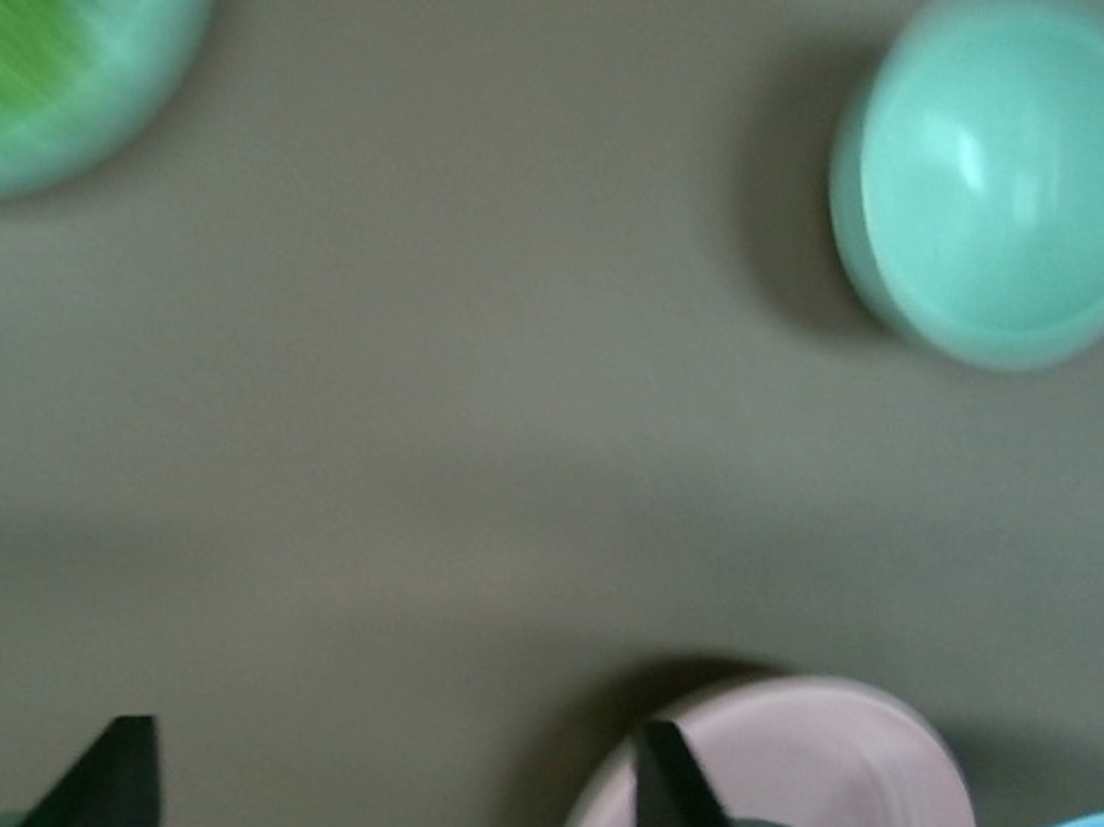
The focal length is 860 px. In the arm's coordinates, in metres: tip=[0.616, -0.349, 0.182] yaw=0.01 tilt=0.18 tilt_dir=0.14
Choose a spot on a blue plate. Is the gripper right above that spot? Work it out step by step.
Blue plate: pixel (149, 5)
Where the gripper would land: (344, 580)
Offset right in the image ≈ -0.063 m
Offset up in the image ≈ 0.213 m
Image right, in the arm's axes = (cos(yaw), sin(yaw)) = (cos(0.01), sin(0.01)) = (1.000, 0.010)
Image up, in the arm's axes = (-sin(yaw), cos(yaw)) = (-0.010, 1.000)
Move = offset right · image right + offset up · image up = -0.063 · (1.000, 0.010) + 0.213 · (-0.010, 1.000) = (-0.065, 0.212) m
Target = tip + move = (0.616, -0.349) + (-0.065, 0.212) = (0.551, -0.137) m
Distance to move = √((-0.065)² + 0.212²) = 0.222 m
Lined up (within 0.02 m)? 0.222 ≥ 0.02, so no
